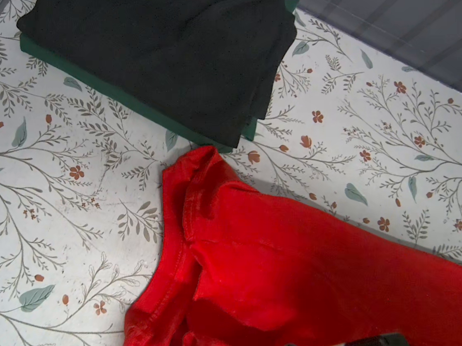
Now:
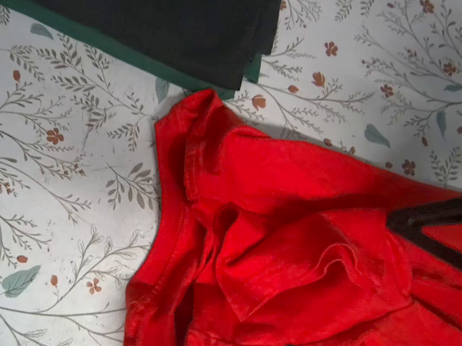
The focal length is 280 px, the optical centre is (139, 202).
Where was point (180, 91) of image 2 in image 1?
[186, 144]
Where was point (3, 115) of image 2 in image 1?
[34, 151]
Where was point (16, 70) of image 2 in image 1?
[48, 114]
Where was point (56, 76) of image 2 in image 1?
[82, 122]
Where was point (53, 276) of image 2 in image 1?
[65, 296]
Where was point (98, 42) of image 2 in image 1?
[120, 97]
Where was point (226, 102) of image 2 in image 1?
[225, 156]
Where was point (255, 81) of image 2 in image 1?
[251, 139]
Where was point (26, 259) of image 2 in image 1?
[42, 278]
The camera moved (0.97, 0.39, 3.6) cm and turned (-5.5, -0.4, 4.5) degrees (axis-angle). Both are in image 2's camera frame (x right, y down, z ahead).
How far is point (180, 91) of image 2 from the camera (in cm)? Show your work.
Match in image 1: (186, 144)
Lens distortion: small, but non-square pixels can throw off triangulation
Depth by eye: about 27.3 cm
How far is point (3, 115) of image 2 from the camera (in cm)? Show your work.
Match in image 1: (34, 151)
Lens distortion: small, but non-square pixels can throw off triangulation
Depth by eye: about 24.7 cm
